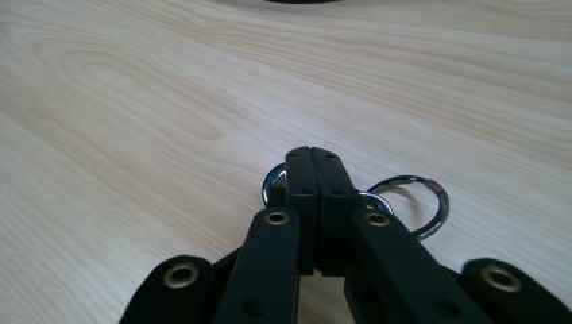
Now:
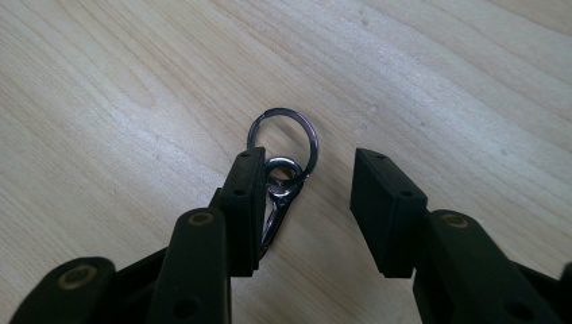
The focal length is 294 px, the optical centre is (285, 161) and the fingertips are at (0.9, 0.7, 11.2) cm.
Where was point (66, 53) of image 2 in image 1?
[141, 112]
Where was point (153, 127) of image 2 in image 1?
[221, 156]
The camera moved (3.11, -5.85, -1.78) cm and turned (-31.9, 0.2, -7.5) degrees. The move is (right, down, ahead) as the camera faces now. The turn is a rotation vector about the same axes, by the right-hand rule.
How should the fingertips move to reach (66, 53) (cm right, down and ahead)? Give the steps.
In image 1: (141, 112)
Lens distortion: small
Corrected for the turn = (141, 112) rotated by (31.9, -0.2, 7.5) degrees = (114, -127)
Shift in y = -127 − 53 = -180 px
Pixels from centre = -127 − 161 = -288 px
Depth = (focal length × move down − pixels from centre × move ahead) / shift = (294 × (-5.85) − (-288) × (-1.78)) / (-180) = (-1719.9 − 512.64) / (-180) = -2232.54 / (-180) = 12.4 cm
Right of the camera = (x − centre x) × depth / focal length = (66 − 285) × 12.4 / 294 = -9.2 cm
Down from the camera = (y − centre y) × depth / focal length = (53 − 161) × 12.4 / 294 = -4.6 cm
From the fingertips = (right, down, depth) − fingertips = (-9.2, -4.6, 12.4) − (0.9, 0.7, 11.2) = (-10.1, -5.3, 1.2) cm
Between the fingers? no
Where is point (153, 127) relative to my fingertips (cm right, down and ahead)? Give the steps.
In image 1: (221, 156)
Lens distortion: small
Corrected for the turn = (221, 156) rotated by (31.9, -0.2, 7.5) degrees = (221, -40)
Shift in y = -40 − 127 = -167 px
Pixels from centre = -40 − 161 = -201 px
Depth = (focal length × move down − pixels from centre × move ahead) / shift = (294 × (-5.85) − (-201) × (-1.78)) / (-167) = (-1719.9 − 357.78) / (-167) = -2077.68 / (-167) = 12.4 cm
Right of the camera = (x − centre x) × depth / focal length = (153 − 285) × 12.4 / 294 = -5.6 cm
Down from the camera = (y − centre y) × depth / focal length = (127 − 161) × 12.4 / 294 = -1.4 cm
From the fingertips = (right, down, depth) − fingertips = (-5.6, -1.4, 12.4) − (0.9, 0.7, 11.2) = (-6.5, -2.1, 1.2) cm
Between the fingers? no
